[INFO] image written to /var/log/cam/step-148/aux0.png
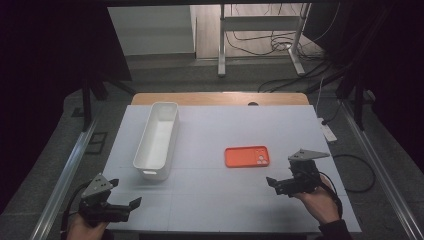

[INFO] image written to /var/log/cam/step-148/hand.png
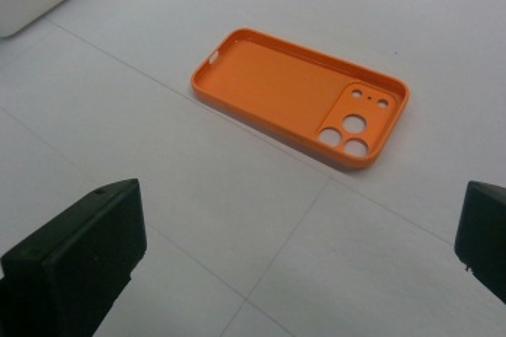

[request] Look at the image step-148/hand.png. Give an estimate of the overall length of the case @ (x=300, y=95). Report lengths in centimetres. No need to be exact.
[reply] Approximately 16cm.
